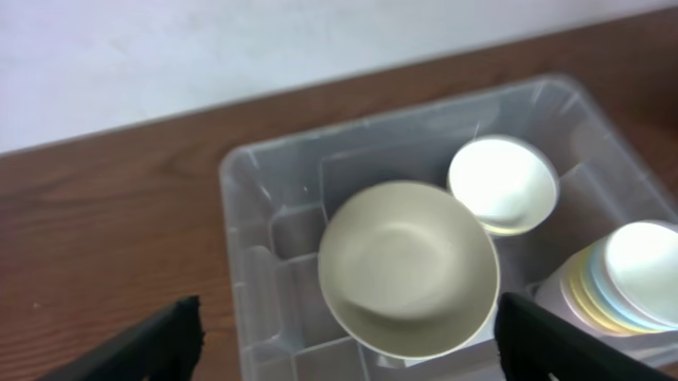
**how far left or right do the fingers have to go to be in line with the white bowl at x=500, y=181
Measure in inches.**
right: 7.3 inches

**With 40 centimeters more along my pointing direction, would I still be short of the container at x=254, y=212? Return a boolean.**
false

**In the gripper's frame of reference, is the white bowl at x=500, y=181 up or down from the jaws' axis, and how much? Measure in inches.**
down: 3.7 inches

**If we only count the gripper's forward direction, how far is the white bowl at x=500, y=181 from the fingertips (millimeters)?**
295 millimeters

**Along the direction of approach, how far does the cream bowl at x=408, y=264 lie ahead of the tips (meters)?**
0.225 meters

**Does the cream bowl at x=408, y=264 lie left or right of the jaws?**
right

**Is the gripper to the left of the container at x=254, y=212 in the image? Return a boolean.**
false

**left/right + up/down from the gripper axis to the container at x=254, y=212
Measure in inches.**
left: 3.8 inches / down: 4.5 inches

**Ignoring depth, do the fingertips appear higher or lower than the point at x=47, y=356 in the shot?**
higher

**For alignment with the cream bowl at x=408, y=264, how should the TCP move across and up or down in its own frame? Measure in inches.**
right: 2.8 inches / down: 6.3 inches

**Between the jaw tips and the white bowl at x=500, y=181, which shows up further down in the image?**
the jaw tips

